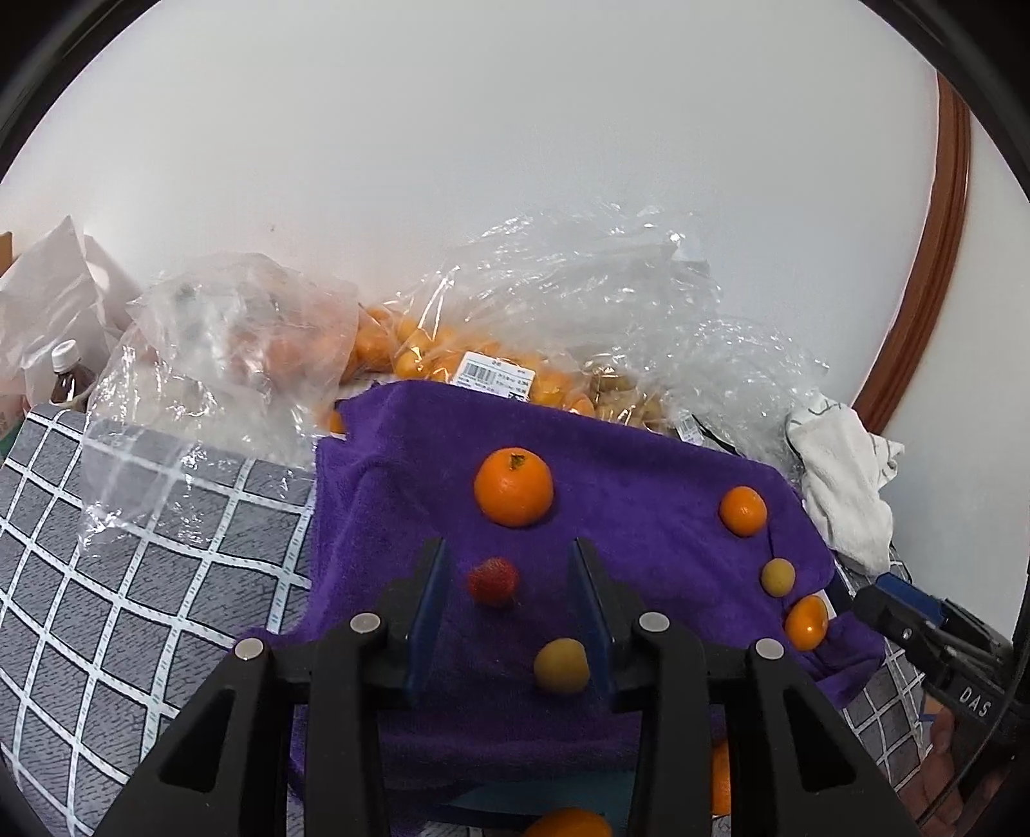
width of the small red fruit in scene:
0.9 inches
depth of the small red fruit:
6.4 inches
the purple towel z-depth:
6.9 inches
